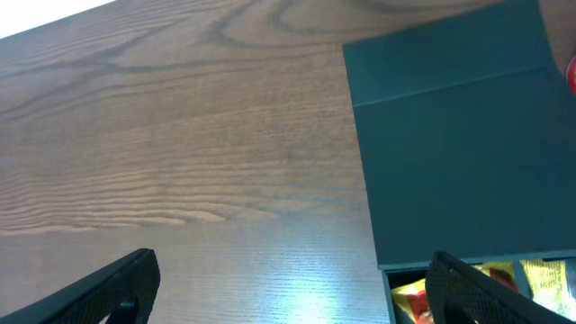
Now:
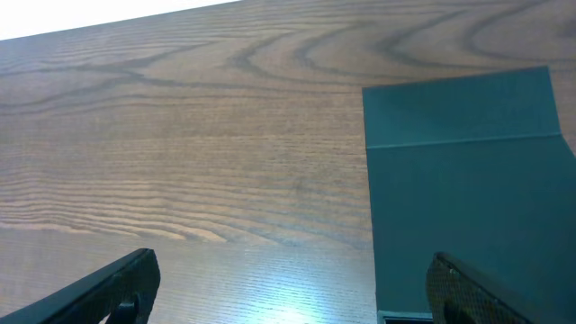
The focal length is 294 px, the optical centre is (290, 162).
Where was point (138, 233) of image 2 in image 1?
[138, 223]
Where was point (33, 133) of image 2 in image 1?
[20, 139]
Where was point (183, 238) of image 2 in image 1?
[182, 222]
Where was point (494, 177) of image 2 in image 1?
[486, 118]
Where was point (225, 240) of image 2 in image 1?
[224, 219]
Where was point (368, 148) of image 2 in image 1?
[355, 106]
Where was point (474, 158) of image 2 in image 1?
[464, 102]
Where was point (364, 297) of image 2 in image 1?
[367, 256]
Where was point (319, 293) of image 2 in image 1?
[322, 258]
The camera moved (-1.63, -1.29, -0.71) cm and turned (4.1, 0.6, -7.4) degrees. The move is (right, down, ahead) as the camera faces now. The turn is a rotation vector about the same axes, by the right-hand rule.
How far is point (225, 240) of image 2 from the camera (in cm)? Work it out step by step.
Match in image 1: (224, 219)
Lens distortion: small
Corrected for the turn = (224, 219) rotated by (-4.1, -0.6, 7.4) degrees = (211, 232)
Disparity in x = 211 - 225 = -14 px
Pixels from centre = 211 - 290 = -79 px
Depth = (focal length × move right - pixels from centre × move ahead) / disparity = (294 × (-1.63) - (-79) × (-0.71)) / (-14) = (-479.22 - 56.09) / (-14) = -535.31 / (-14) = 38.2 cm
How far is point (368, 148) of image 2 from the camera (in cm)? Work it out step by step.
Match in image 1: (355, 106)
Lens distortion: small
Corrected for the turn = (355, 106) rotated by (-4.1, -0.6, 7.4) degrees = (356, 136)
Disparity in x = 356 - 368 = -12 px
Pixels from centre = 356 - 290 = 66 px
Depth = (focal length × move right - pixels from centre × move ahead) / disparity = (294 × (-1.63) - 66 × (-0.71)) / (-12) = (-479.22 - (-46.86)) / (-12) = -432.36 / (-12) = 36.0 cm
